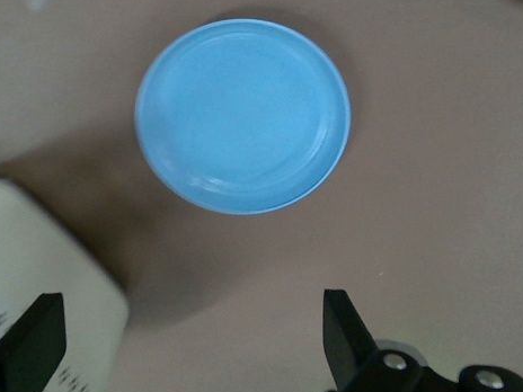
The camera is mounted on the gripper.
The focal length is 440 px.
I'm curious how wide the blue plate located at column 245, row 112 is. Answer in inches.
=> 7.9
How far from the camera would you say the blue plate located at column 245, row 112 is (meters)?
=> 0.423
